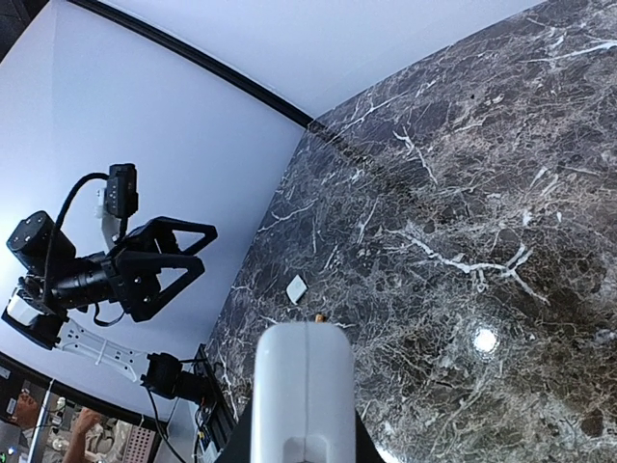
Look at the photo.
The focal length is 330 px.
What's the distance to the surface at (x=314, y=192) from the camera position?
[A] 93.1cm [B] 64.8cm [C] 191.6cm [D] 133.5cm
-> [B]
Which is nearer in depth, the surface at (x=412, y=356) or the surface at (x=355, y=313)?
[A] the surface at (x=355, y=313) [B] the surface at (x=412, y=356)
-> [B]
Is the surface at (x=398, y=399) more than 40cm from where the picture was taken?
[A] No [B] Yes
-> [A]
